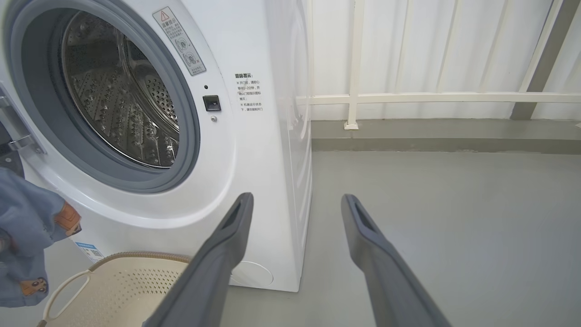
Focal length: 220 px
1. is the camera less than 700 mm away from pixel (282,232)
yes
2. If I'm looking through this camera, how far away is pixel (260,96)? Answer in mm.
Close to 275 mm.
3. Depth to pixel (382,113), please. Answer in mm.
It's 1136 mm away.
